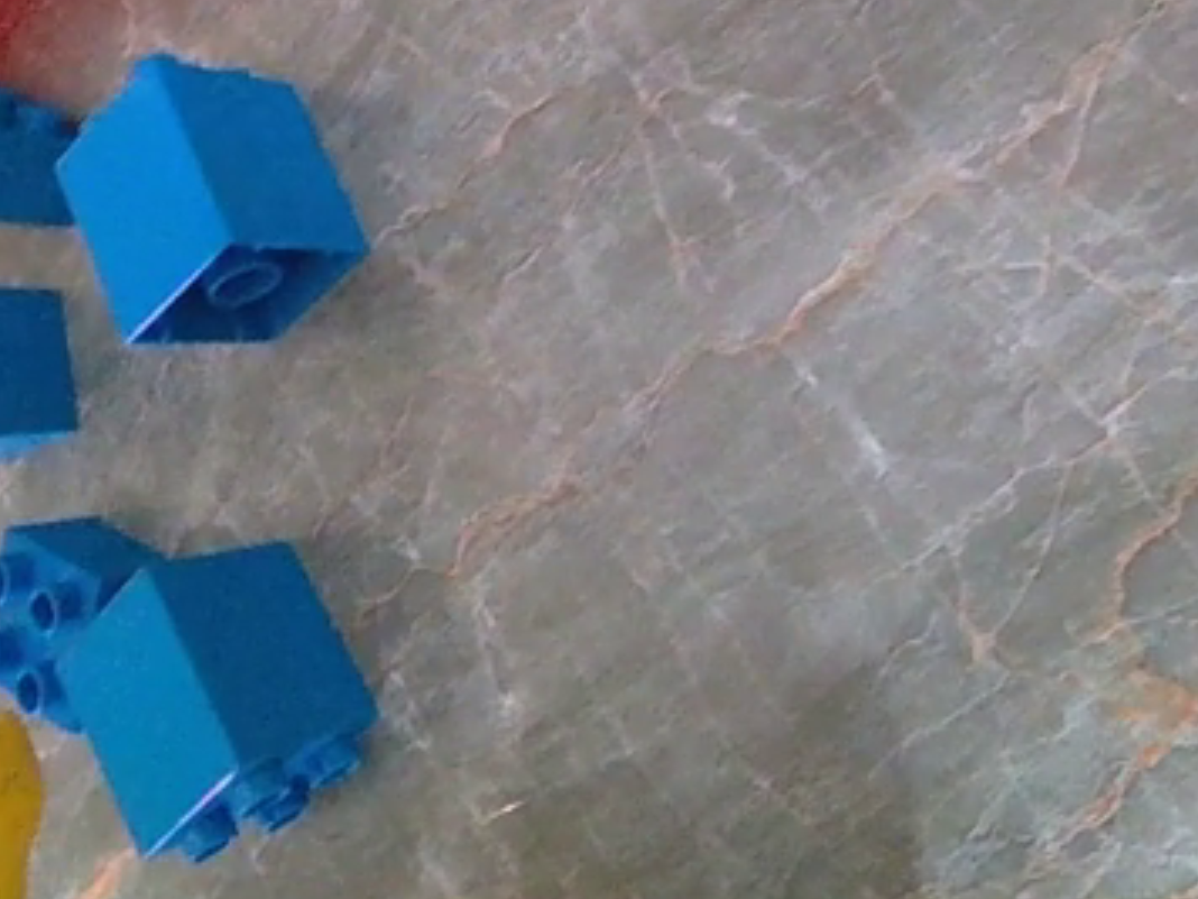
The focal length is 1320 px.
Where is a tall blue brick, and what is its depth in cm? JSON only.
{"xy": [220, 691], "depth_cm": 21.2}
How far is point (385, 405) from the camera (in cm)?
23.4
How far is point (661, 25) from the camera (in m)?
0.206
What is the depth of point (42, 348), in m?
0.276
